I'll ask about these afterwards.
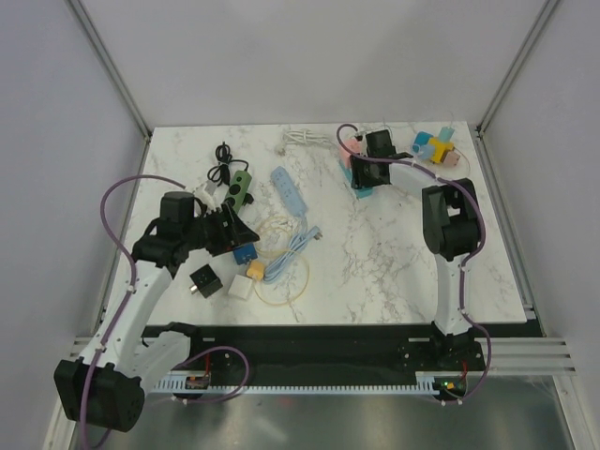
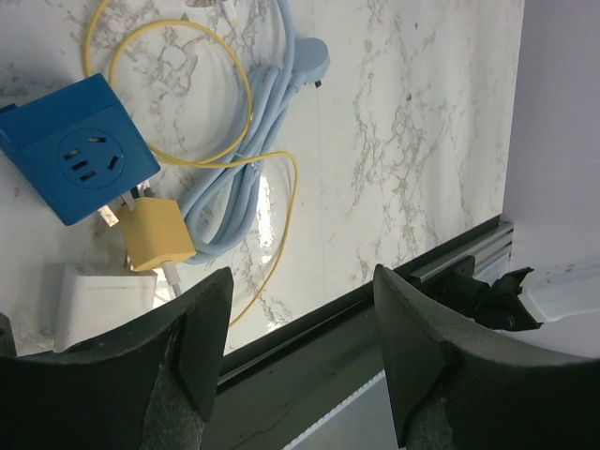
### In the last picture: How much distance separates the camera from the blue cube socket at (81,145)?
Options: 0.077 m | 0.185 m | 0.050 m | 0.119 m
0.185 m

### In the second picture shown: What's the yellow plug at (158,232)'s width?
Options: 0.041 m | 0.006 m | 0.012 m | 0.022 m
0.041 m

